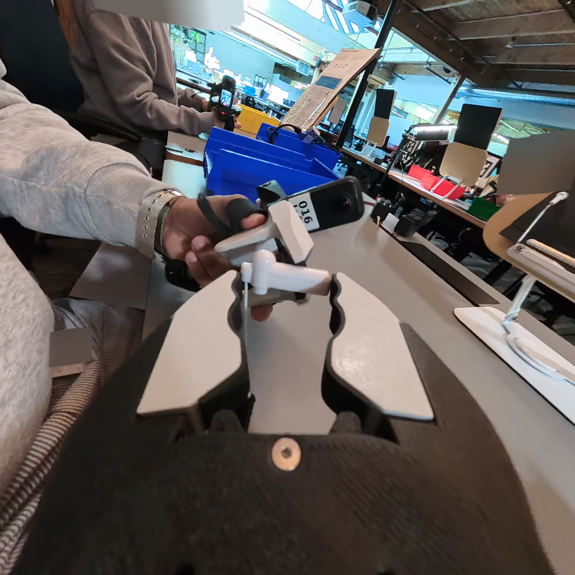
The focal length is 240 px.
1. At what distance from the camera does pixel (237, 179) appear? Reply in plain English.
In this image, the depth of pixel (237, 179) is roughly 46.1 centimetres.
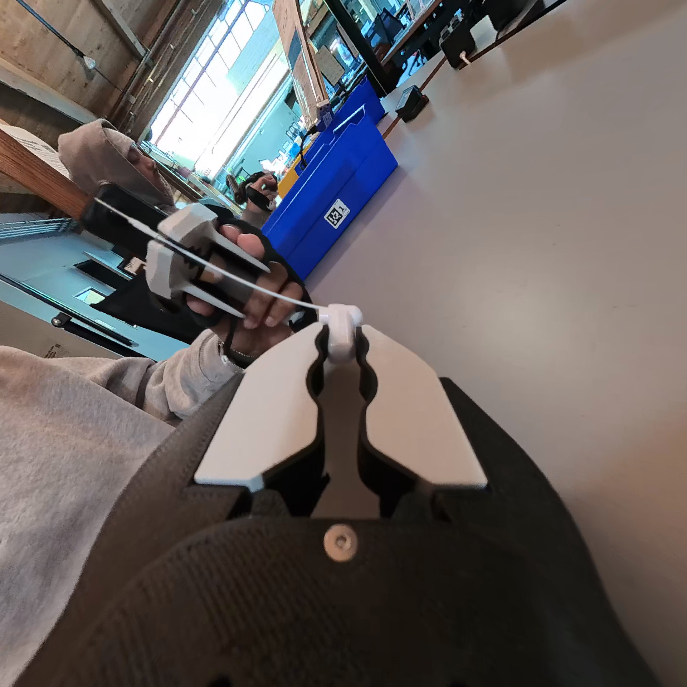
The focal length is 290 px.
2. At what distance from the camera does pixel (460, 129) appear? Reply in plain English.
In this image, the depth of pixel (460, 129) is roughly 38.5 centimetres.
